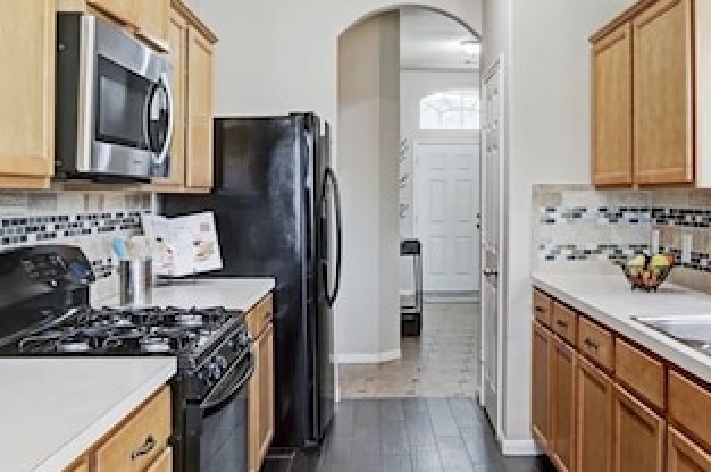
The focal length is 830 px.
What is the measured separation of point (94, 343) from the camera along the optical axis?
2437 millimetres

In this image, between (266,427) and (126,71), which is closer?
(126,71)

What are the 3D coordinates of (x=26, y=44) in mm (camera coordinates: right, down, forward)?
(-726, -434, 1947)

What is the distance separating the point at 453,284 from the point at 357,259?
162 inches

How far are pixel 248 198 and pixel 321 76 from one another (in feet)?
4.07

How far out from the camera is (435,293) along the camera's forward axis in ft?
32.9

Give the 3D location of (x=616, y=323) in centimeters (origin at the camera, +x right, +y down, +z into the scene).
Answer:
(86, 29, 265)

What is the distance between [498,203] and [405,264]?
4.87 metres

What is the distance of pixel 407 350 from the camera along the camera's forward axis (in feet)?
22.4

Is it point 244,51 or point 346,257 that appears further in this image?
point 346,257

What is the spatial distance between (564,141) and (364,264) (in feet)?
7.90

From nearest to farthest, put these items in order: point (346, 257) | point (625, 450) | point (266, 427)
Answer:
point (625, 450) → point (266, 427) → point (346, 257)

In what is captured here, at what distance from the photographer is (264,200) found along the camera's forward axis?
4.19 meters

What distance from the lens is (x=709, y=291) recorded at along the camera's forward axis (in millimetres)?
3273

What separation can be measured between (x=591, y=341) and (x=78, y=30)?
197 cm

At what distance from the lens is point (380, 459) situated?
4.12 meters

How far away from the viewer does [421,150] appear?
10.0 metres

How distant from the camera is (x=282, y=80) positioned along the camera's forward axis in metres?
5.12

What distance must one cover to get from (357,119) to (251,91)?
1258mm

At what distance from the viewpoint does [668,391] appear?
2178 millimetres

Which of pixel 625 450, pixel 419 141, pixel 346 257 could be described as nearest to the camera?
pixel 625 450

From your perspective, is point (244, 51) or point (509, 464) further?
point (244, 51)

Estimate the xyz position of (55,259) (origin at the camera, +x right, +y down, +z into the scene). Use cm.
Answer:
(-96, 7, 286)
